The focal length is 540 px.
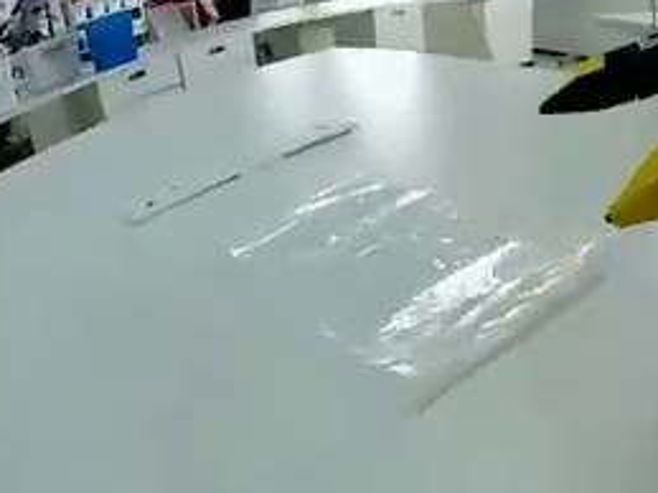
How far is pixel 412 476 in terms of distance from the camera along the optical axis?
21.1 cm

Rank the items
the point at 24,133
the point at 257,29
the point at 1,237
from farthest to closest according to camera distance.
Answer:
1. the point at 24,133
2. the point at 257,29
3. the point at 1,237

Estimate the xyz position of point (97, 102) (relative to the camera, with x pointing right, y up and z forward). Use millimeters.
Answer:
(-1073, 684, 2259)

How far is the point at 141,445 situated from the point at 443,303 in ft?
0.628

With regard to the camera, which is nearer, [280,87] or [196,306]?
[196,306]

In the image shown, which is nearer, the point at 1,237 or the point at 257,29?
the point at 1,237

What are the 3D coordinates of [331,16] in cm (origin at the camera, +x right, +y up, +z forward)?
(-3.5, 137.6, 301.9)

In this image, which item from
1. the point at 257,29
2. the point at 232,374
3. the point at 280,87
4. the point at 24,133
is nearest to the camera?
the point at 232,374

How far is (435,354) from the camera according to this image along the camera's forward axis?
0.277m

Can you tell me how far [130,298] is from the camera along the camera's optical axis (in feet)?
1.263

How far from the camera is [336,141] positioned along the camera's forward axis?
623 mm

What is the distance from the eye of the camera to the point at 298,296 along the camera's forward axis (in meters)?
0.347

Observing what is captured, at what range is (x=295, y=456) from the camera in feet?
0.762

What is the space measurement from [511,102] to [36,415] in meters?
0.666

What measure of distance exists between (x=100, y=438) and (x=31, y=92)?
8.169ft

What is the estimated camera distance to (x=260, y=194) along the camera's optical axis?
51.1cm

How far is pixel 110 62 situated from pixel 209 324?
7.601 ft

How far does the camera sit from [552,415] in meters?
0.225

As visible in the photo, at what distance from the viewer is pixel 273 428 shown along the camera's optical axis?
0.822ft

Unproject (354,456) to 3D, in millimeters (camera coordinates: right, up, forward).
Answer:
(10, -93, 227)

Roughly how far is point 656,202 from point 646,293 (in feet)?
0.454

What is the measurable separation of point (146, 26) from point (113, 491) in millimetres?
3905

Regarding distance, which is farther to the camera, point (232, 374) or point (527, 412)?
point (232, 374)
